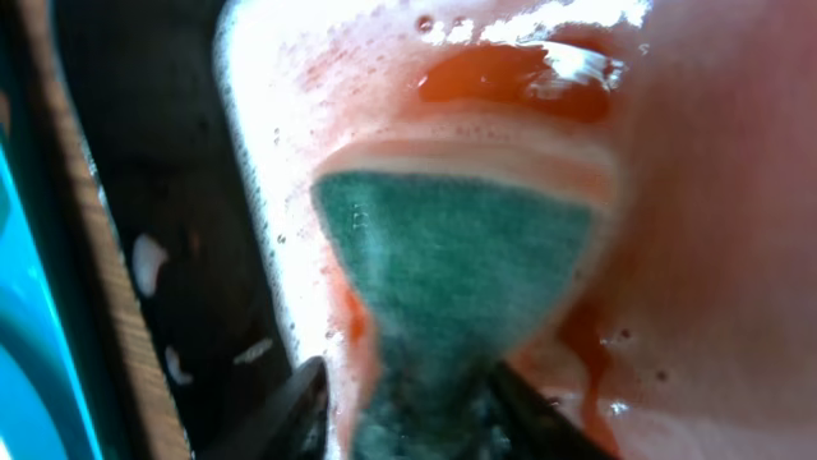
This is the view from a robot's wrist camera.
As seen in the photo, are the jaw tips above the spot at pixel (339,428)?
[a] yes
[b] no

a

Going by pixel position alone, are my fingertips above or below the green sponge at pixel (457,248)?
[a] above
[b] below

b

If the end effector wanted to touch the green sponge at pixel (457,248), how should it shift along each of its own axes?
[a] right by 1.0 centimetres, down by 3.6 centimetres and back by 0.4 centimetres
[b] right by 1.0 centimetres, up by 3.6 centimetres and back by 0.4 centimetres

b

